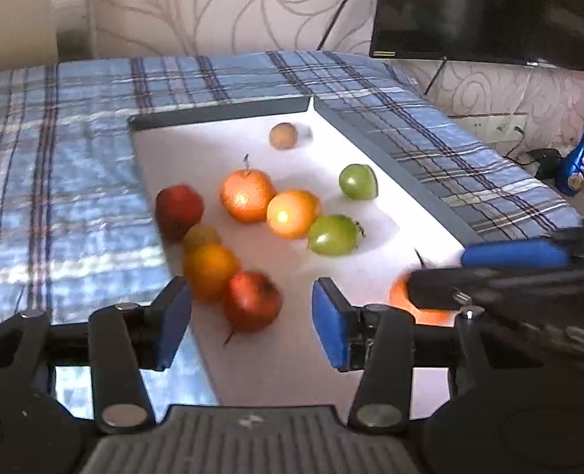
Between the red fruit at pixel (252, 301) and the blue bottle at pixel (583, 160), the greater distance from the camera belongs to the blue bottle.
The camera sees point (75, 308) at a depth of 22.7 cm.
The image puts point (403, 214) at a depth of 30.3 cm.
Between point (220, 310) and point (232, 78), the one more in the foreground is point (220, 310).
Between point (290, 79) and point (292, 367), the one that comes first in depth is point (292, 367).
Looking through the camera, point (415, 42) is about 69.5 cm away.
